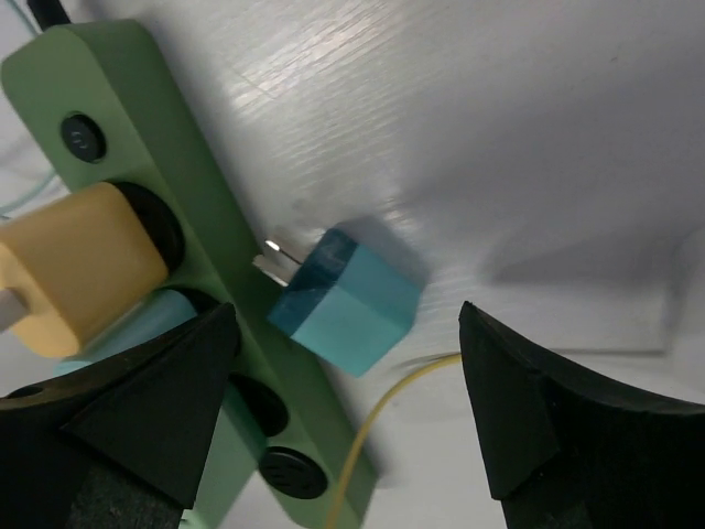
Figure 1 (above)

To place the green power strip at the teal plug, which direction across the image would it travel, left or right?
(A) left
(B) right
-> B
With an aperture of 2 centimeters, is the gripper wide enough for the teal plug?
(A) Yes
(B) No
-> B
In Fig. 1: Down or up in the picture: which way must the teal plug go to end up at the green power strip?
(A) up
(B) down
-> A
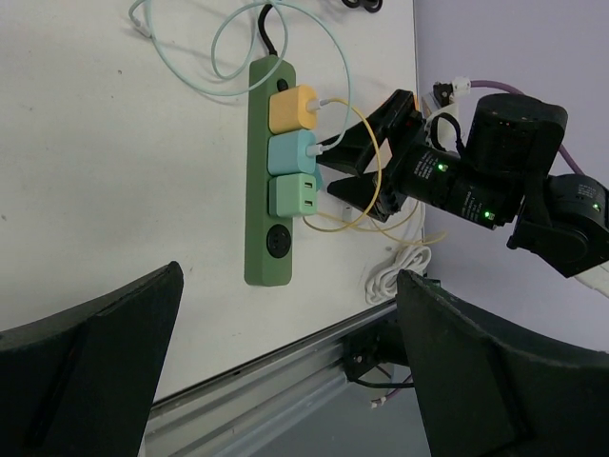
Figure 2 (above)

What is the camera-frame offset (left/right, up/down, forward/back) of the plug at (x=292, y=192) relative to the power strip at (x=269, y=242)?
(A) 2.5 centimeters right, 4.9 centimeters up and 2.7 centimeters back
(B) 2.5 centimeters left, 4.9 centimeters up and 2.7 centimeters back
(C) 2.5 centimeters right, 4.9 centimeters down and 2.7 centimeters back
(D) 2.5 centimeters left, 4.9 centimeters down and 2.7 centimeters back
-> A
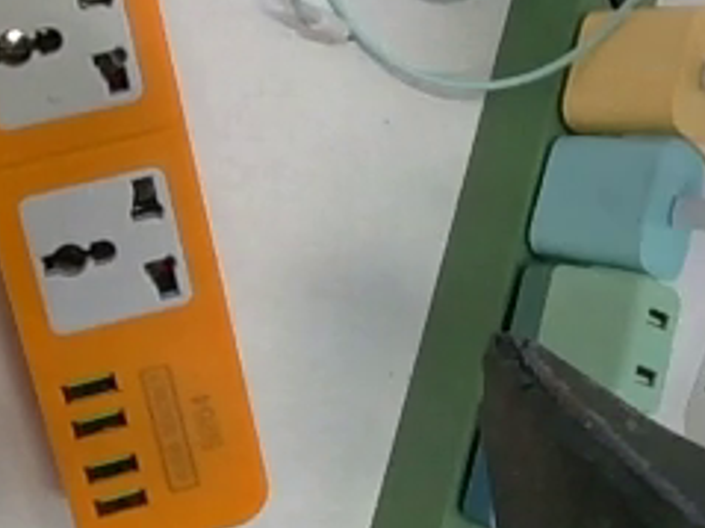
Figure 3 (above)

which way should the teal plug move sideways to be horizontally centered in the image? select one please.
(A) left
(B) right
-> A
